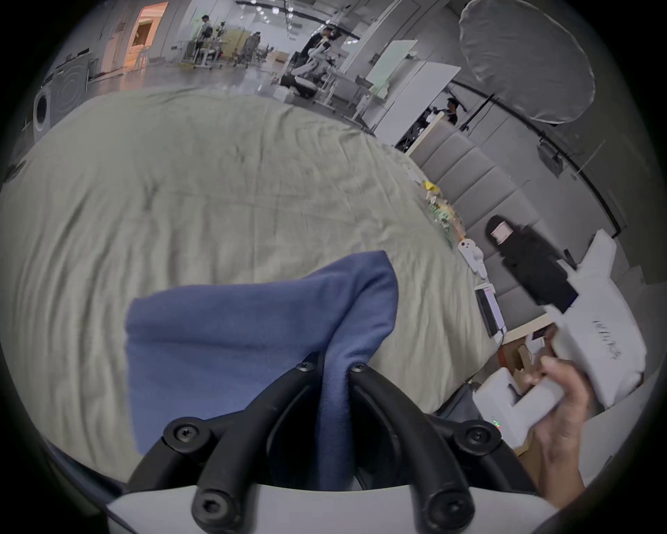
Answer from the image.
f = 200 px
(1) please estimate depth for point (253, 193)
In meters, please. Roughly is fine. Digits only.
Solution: 0.29
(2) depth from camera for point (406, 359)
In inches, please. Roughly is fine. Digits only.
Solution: 10
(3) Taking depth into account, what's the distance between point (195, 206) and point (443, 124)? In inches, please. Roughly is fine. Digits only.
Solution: 49
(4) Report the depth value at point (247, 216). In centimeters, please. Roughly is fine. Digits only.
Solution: 26
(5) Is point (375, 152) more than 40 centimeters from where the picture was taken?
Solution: Yes
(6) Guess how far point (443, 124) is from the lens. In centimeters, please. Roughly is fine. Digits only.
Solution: 82
